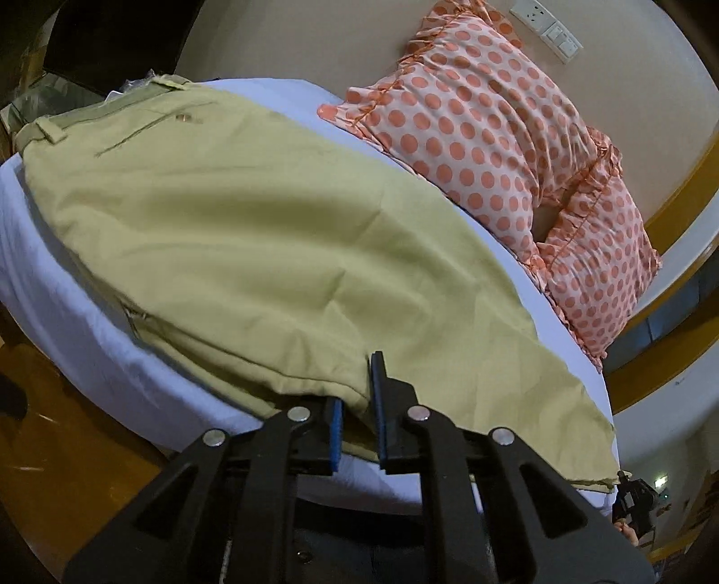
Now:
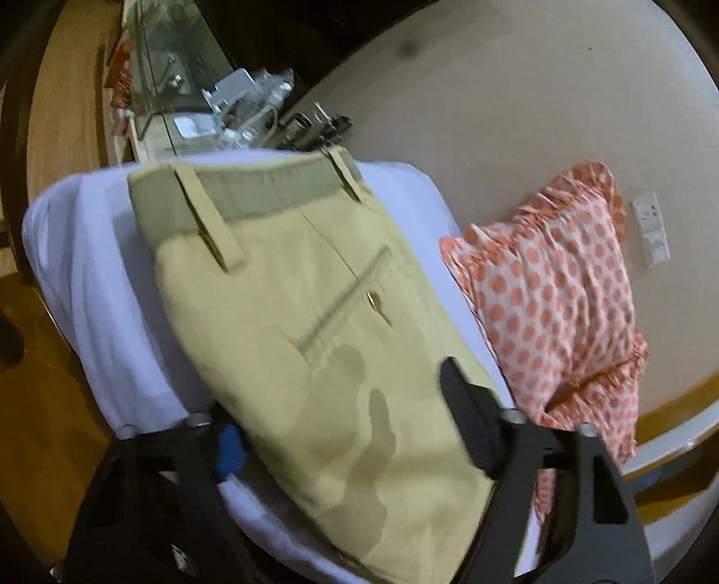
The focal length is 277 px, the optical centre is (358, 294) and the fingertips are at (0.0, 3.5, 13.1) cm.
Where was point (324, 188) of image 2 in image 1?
[150, 95]
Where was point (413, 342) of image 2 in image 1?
[231, 127]
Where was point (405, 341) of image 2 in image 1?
[218, 128]
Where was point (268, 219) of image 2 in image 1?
[98, 119]
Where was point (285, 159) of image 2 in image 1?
[118, 97]
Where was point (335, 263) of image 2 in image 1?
[146, 115]
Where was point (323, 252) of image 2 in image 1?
[137, 114]
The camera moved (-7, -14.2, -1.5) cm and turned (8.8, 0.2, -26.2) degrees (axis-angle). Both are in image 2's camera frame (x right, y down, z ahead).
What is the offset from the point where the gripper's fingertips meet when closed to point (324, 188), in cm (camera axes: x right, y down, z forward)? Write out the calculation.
In image 1: (150, 95)
Lens distortion: too large to triangulate
Estimated depth ≈ 18.5 cm
Right of the camera ≈ -2.4 cm
Down from the camera ≈ -7.5 cm
Offset = (right, down, depth) - fingertips = (-2.4, -7.5, 18.5) - (0.0, 3.5, 13.1) = (-2.4, -11.0, 5.4) cm
If I closed now, would that point be between the fingertips? no
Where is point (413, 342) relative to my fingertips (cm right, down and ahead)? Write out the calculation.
In image 1: (231, 127)
Lens distortion: too large to triangulate
Estimated depth ≈ 18.4 cm
Right of the camera = (x - centre x) * depth / focal length = (413 - 358) * 18.4 / 277 = 3.7 cm
Down from the camera = (y - centre y) * depth / focal length = (342 - 294) * 18.4 / 277 = 3.2 cm
Offset = (right, down, depth) - fingertips = (3.7, 3.2, 18.4) - (0.0, 3.5, 13.1) = (3.7, -0.3, 5.3) cm
If I closed now, would that point be between the fingertips? no
